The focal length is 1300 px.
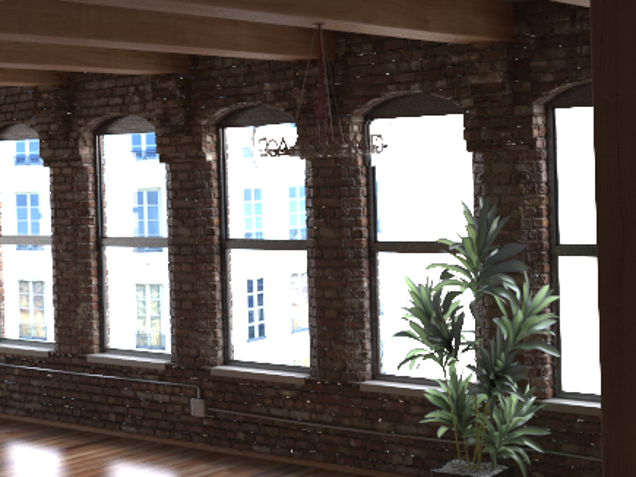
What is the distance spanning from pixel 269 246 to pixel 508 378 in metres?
2.77

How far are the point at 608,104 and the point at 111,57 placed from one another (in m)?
6.85

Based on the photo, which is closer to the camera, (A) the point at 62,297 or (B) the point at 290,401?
(B) the point at 290,401

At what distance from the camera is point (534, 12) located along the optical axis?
884cm

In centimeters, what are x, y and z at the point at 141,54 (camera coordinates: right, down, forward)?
(-140, -146, 1016)

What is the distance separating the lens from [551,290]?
8.71 meters

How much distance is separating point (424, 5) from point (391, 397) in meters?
3.13

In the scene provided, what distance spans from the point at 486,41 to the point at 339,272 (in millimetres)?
2156

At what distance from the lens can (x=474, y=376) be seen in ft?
28.3

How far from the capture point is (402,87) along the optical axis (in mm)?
9456

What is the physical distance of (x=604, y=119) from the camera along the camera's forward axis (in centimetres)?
356

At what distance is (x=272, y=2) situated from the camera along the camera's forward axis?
675cm

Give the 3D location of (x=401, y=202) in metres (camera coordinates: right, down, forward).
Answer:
(0.62, -0.27, 9.80)

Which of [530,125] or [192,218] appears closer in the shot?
[530,125]

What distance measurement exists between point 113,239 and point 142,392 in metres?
1.40

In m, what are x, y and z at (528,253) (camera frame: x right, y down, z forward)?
(1.42, 0.10, 9.04)

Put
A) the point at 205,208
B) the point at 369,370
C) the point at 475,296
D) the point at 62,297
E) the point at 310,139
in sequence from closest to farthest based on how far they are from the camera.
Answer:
the point at 310,139 < the point at 475,296 < the point at 369,370 < the point at 205,208 < the point at 62,297

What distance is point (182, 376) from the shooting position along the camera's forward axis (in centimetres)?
1095

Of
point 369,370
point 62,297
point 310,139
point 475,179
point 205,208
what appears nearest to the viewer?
point 310,139

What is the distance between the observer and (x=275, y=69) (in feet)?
33.2

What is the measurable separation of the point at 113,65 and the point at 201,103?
944 millimetres

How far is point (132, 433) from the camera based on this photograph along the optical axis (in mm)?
11312
